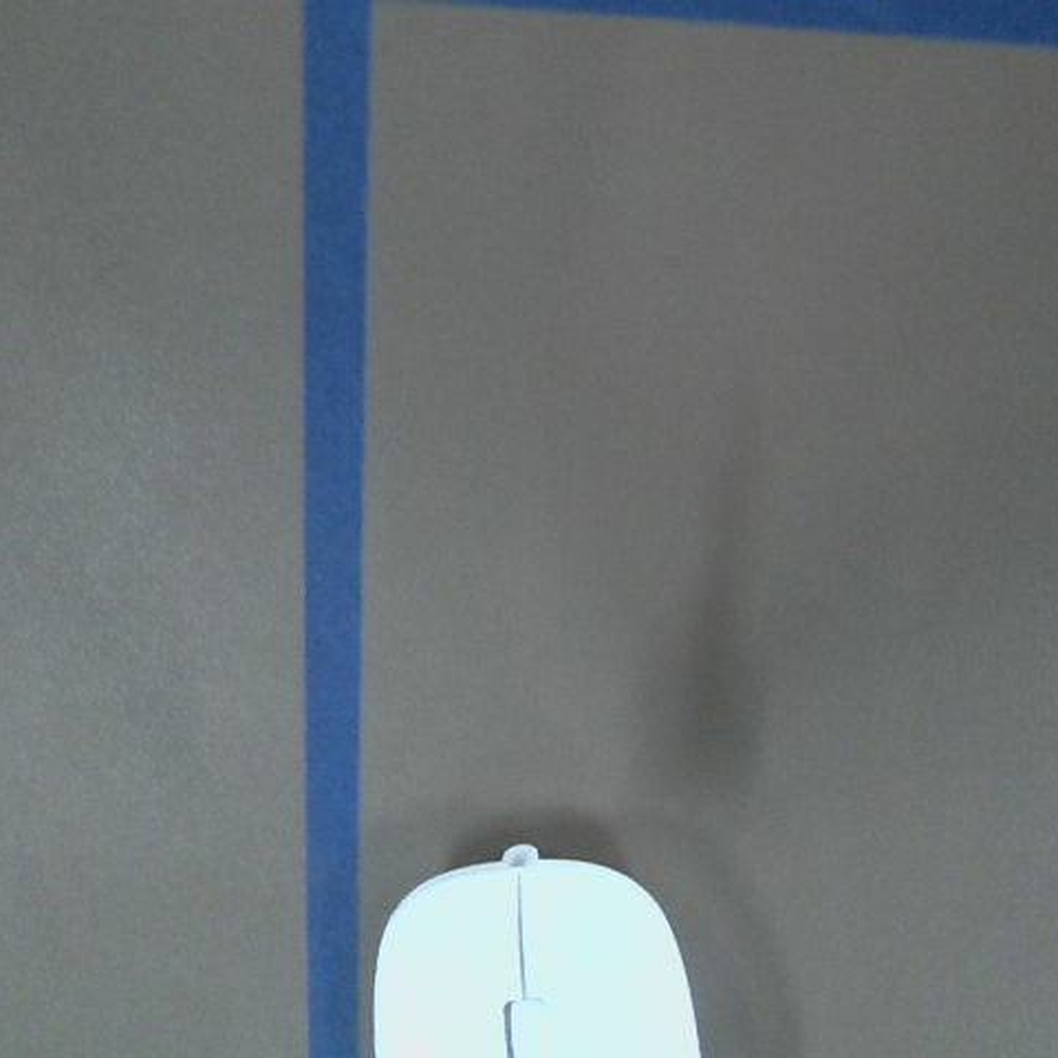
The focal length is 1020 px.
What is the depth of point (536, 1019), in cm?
16.4
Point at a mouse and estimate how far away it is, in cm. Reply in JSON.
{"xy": [516, 957], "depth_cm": 16.9}
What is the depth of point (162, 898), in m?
0.201
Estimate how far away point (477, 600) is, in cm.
17.6
